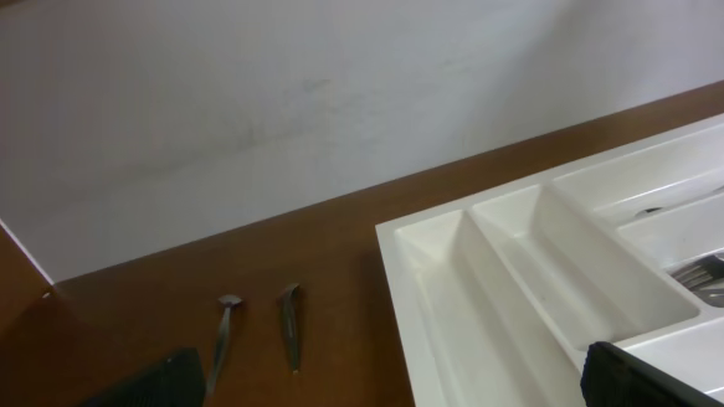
Work out how far the fork at pixel (719,266) is from the camera's viewpoint.

29.6 cm

does the gripper need to shift right to line up with the fork at pixel (719,266)
Answer yes or no.

yes

